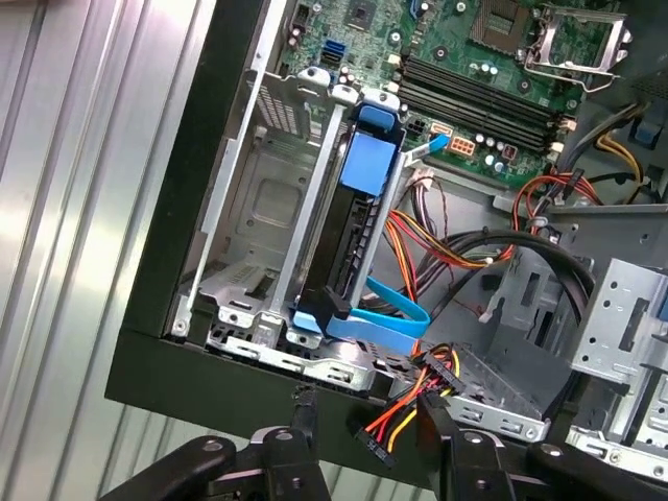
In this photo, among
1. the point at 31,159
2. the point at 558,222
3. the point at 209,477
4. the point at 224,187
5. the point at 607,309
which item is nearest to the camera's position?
the point at 209,477

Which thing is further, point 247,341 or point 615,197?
point 615,197

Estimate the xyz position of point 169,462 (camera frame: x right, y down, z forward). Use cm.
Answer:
(-3.7, 4.7, 9.2)

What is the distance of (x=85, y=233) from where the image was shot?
35.6 cm

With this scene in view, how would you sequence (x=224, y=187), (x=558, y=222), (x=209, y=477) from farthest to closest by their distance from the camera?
(x=558, y=222), (x=224, y=187), (x=209, y=477)

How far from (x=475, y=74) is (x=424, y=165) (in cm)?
8.4

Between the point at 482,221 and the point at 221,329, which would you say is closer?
the point at 221,329

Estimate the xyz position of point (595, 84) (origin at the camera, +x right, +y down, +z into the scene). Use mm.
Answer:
(212, -139, 331)

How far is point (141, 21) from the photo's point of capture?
0.34 metres

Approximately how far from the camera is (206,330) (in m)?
0.20

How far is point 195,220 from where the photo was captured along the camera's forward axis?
18.5 cm

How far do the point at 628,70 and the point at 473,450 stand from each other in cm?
34.0

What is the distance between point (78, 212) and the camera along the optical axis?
1.163 ft

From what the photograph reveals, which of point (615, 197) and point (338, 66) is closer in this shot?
point (338, 66)

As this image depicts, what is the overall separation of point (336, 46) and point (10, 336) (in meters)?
0.37

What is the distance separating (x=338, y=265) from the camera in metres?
0.21

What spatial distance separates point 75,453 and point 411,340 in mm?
370

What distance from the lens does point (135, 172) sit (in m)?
0.35

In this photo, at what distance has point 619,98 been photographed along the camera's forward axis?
341 mm

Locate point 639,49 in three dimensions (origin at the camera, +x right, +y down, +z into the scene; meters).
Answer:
(0.229, -0.154, 0.306)

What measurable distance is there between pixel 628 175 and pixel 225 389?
380 millimetres

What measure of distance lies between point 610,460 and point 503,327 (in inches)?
5.67

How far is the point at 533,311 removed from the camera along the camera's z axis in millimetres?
318
